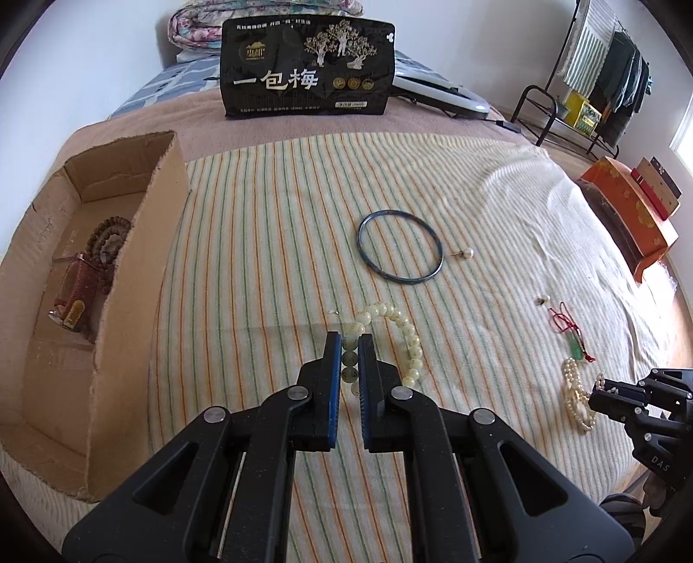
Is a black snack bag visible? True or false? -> true
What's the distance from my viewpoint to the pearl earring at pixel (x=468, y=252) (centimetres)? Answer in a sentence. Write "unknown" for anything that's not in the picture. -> The pearl earring at pixel (x=468, y=252) sits 20.5 centimetres from the camera.
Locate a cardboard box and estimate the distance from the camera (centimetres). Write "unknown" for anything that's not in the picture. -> (x=130, y=303), 10.7 centimetres
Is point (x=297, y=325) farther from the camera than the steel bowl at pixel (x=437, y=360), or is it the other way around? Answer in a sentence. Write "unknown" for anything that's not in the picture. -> unknown
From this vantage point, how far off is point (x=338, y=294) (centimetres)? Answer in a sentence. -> Point (x=338, y=294) has a depth from the camera of 17.4 centimetres.
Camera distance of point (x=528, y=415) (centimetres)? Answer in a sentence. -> From the viewpoint of this photo, point (x=528, y=415) is 13.9 centimetres away.
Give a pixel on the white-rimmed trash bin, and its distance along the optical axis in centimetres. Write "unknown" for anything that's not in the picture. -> unknown
